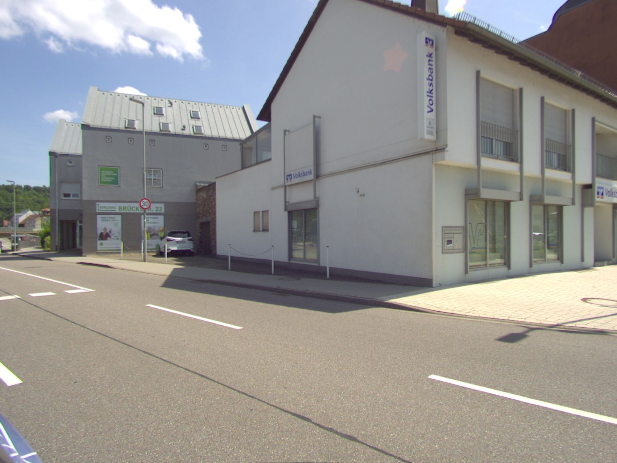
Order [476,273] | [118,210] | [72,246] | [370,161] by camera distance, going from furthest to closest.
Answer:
[72,246]
[118,210]
[370,161]
[476,273]

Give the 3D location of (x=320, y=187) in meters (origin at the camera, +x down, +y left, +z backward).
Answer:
(-1.51, -0.42, -13.54)

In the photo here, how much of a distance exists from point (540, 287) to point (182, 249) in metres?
19.3

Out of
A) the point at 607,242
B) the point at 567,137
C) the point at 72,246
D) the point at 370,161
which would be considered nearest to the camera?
the point at 370,161

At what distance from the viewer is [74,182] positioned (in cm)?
3424

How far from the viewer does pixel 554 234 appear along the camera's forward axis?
13.7 metres

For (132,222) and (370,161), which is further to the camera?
(132,222)

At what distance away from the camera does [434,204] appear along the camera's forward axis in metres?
9.48

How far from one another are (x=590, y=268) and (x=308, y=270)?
10.6 meters

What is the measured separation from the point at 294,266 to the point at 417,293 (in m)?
6.82

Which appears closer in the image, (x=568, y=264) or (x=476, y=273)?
(x=476, y=273)

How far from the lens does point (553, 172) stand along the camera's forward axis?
12.3 meters

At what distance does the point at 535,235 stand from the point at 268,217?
10274mm

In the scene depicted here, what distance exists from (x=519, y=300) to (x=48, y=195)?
123 ft

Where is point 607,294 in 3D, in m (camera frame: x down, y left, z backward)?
(1.36, -6.64, -8.66)

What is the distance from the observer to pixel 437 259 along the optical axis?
9.56 meters

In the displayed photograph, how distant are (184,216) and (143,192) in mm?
3216

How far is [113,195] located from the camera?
2609 centimetres

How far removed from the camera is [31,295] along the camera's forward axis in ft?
31.0

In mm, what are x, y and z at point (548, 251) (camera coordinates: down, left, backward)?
(655, -7924, -12876)

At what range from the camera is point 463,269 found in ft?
33.3

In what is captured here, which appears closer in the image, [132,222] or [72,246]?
[132,222]

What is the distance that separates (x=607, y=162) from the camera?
14975 mm
